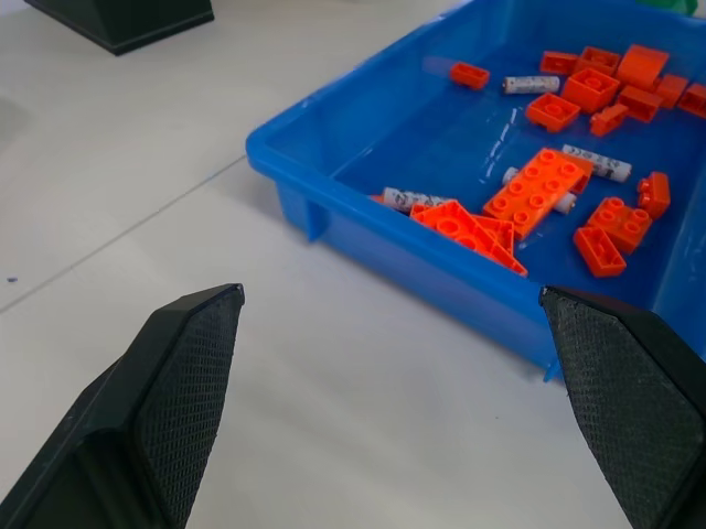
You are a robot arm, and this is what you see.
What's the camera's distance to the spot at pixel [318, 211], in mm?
227 mm
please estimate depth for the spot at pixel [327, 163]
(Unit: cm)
27.1 cm
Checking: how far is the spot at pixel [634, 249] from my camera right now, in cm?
24.3 cm
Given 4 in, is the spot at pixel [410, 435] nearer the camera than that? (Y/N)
N
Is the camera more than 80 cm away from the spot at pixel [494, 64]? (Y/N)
N
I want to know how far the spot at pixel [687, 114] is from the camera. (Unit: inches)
13.0 in
